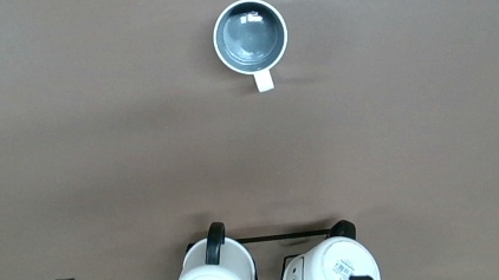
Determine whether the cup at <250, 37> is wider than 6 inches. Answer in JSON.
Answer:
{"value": false}
